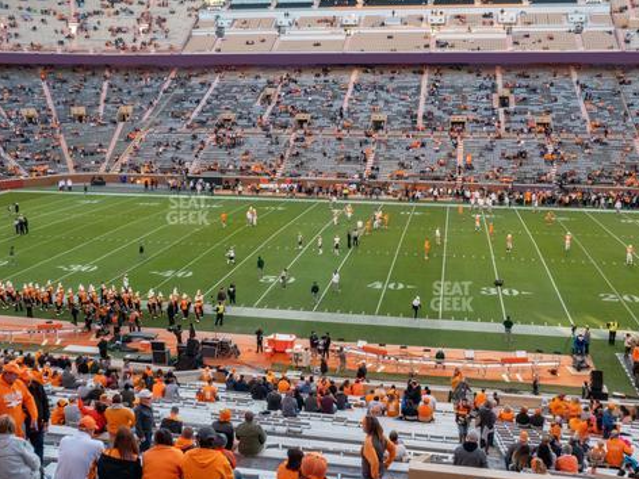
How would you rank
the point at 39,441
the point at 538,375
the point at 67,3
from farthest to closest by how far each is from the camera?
the point at 67,3 > the point at 538,375 > the point at 39,441

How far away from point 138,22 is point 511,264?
58.6m

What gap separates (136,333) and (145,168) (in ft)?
114

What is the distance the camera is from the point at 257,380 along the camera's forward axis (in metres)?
14.8

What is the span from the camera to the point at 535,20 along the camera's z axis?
6796 cm

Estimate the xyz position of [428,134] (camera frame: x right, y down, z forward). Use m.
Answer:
(9.03, -8.69, 55.16)

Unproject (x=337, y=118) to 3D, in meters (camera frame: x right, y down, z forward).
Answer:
(1.60, -10.60, 58.27)

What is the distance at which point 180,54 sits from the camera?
66758 mm

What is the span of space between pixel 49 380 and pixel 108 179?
1630 inches

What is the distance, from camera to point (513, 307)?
2360cm

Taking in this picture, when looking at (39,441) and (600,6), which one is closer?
(39,441)

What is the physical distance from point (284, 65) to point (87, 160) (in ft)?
71.6

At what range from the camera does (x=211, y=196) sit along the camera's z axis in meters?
47.1

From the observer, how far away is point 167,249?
31236 millimetres

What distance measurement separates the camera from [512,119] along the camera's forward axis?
2186 inches

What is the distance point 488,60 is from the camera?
61.6 m

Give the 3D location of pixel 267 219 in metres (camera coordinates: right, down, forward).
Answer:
(-3.00, -1.13, 38.41)

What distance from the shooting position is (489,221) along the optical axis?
38111mm

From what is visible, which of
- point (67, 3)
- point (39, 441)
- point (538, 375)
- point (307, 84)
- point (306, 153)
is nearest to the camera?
point (39, 441)

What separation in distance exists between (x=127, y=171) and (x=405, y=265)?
109 feet

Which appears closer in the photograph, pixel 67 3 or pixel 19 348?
pixel 19 348

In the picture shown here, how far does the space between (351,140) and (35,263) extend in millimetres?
31717

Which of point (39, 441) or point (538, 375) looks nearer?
point (39, 441)
